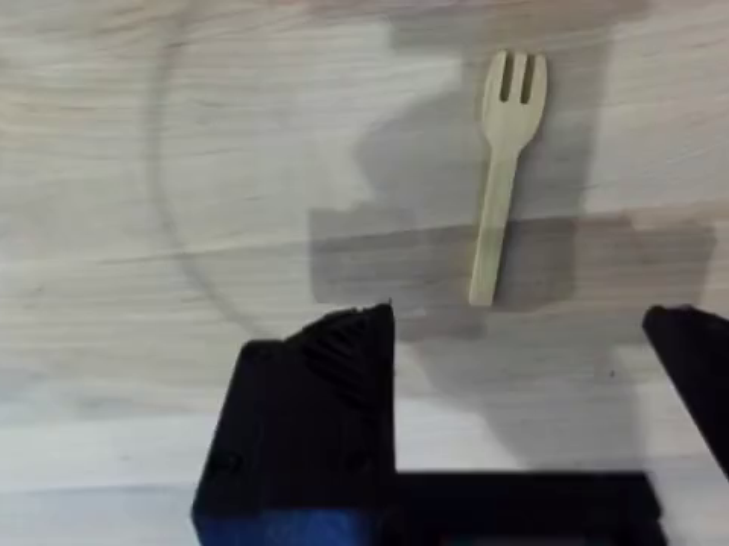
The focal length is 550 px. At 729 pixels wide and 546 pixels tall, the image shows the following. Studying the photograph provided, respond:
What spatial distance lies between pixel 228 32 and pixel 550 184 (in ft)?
0.50

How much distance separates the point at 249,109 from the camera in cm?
24.9

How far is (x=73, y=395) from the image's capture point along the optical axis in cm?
31.3

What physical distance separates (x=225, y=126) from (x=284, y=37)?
0.05 metres

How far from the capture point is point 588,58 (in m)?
0.23

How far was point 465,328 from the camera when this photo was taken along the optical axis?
0.27 metres

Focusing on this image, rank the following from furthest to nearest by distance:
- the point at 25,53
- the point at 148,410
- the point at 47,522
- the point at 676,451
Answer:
the point at 47,522, the point at 148,410, the point at 676,451, the point at 25,53

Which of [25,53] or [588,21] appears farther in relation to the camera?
[25,53]

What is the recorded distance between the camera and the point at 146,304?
28.8 cm

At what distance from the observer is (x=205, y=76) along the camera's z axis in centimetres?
24.6

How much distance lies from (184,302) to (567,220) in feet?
0.63

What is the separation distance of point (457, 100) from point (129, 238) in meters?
0.17

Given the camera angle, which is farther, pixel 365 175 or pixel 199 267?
pixel 199 267

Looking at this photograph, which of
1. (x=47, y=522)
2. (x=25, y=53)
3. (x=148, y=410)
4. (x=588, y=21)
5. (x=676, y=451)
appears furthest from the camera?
(x=47, y=522)

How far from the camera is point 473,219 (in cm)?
25.3

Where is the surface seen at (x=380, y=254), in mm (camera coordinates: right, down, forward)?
(8, -9, 264)

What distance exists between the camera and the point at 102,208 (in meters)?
0.27

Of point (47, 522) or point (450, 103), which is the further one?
point (47, 522)

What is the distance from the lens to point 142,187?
0.27 meters

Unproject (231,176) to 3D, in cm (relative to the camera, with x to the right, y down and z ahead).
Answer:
(-6.1, -4.4, 26.0)

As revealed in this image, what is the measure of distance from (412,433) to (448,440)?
0.79 inches

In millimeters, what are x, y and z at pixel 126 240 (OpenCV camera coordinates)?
(-116, -16, 277)

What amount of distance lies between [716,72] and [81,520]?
414 millimetres
